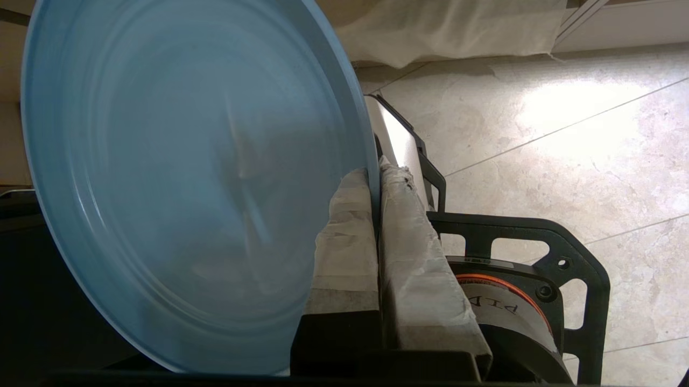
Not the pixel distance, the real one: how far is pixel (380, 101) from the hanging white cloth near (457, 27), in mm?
approx. 295 millimeters
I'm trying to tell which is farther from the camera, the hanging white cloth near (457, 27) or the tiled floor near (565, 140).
the tiled floor
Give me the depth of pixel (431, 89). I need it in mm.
approx. 1107 millimeters
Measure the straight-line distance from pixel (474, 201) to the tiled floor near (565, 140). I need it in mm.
approx. 315 millimeters
